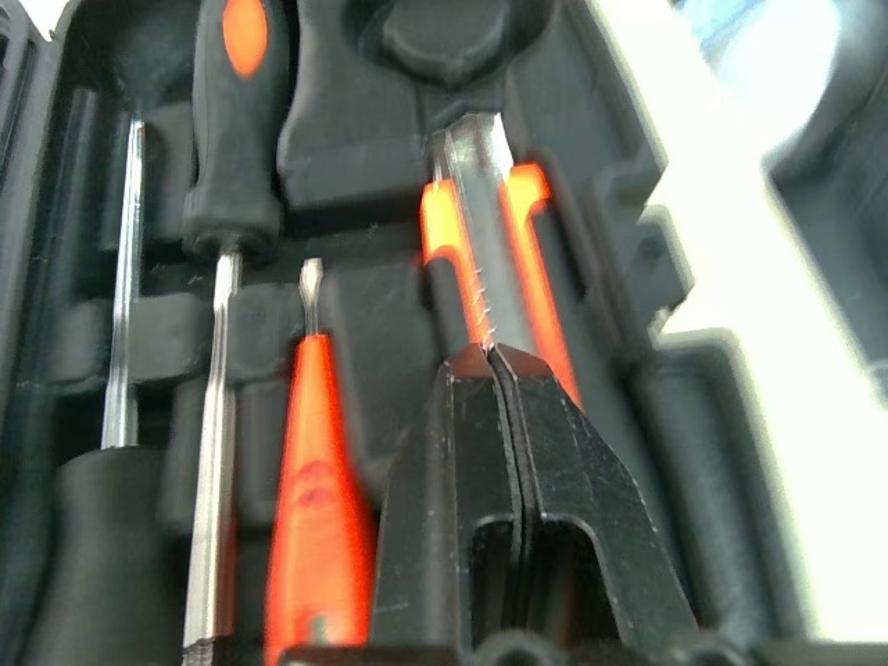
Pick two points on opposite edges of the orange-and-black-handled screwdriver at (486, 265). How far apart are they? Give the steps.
Real span ≈ 2.4 cm
Edges: (428, 274), (542, 257)
Apparent span = √((542 − 428)² + (274 − 257)²) = 115 px
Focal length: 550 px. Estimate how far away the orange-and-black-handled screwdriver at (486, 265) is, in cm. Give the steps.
Depth = focal length × real span ÷ apparent span = 550 × 2.4 ÷ 115 = 11.5 cm
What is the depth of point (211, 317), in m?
0.12
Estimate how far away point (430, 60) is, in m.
0.14
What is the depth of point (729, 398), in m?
0.09
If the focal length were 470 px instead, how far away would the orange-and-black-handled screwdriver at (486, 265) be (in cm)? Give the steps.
Depth = focal length × real span ÷ apparent span = 470 × 2.4 ÷ 115 = 9.8 cm
